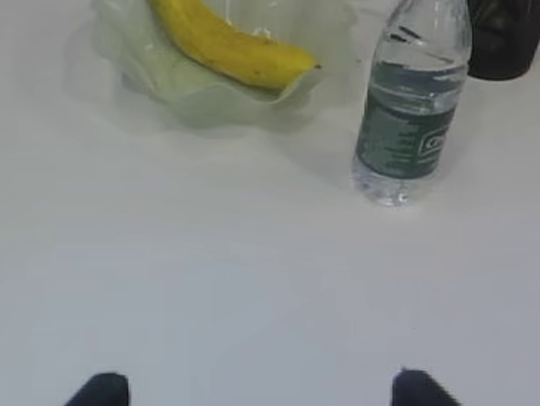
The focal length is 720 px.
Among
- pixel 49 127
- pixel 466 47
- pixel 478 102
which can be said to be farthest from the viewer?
pixel 478 102

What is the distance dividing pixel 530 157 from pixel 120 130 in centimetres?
32.0

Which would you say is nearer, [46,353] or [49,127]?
[46,353]

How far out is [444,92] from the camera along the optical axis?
459 millimetres

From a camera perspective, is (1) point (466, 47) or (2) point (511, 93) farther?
(2) point (511, 93)

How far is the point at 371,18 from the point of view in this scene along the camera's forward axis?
2.354 feet

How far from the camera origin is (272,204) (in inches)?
20.35

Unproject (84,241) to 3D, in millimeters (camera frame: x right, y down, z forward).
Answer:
(-123, 26, 478)

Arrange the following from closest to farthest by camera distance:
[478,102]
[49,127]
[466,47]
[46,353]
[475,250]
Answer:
1. [46,353]
2. [466,47]
3. [475,250]
4. [49,127]
5. [478,102]

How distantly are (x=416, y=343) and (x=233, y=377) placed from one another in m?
0.113

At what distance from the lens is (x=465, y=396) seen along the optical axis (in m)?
0.414

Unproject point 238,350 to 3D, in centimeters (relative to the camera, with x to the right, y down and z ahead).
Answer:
(-1.9, 8.7, 42.4)

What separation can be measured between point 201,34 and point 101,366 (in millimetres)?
316

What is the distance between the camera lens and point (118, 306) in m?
0.441

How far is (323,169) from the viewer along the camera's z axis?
21.60 inches

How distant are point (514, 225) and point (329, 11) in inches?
9.50

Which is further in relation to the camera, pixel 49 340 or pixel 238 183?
pixel 238 183

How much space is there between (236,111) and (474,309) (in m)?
0.229

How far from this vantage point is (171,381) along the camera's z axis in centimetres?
40.6

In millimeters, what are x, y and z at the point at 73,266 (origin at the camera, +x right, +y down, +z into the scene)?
(-127, 41, 462)

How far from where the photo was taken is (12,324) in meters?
0.427

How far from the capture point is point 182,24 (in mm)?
624

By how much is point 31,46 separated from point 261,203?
10.87 inches
